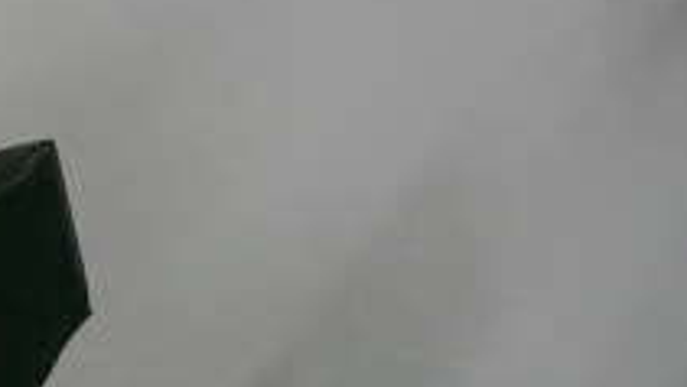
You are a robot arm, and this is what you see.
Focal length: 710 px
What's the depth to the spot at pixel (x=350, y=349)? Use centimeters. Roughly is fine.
It's 16cm away.
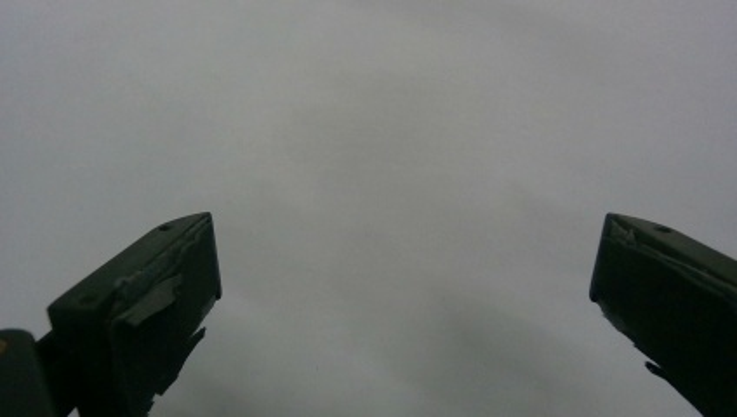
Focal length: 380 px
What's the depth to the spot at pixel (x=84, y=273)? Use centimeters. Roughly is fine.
It's 15cm away.
